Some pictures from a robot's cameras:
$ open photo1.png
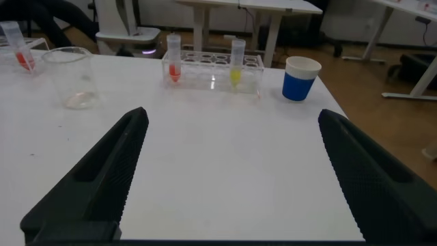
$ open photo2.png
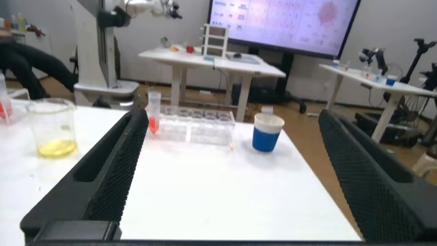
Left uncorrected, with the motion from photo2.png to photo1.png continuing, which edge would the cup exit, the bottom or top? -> top
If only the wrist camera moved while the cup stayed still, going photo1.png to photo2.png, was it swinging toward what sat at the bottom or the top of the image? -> the top
